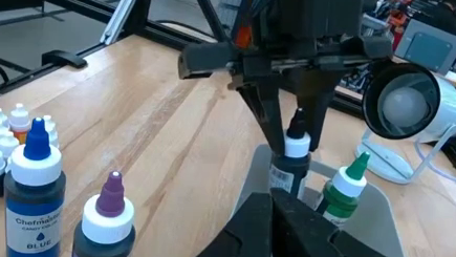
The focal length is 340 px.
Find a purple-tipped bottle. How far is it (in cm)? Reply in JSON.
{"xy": [105, 228], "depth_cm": 18.3}
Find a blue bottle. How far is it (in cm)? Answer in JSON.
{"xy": [36, 178], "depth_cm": 20.4}
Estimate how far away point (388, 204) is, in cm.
31.6
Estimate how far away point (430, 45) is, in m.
2.04
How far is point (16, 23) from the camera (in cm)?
252.7
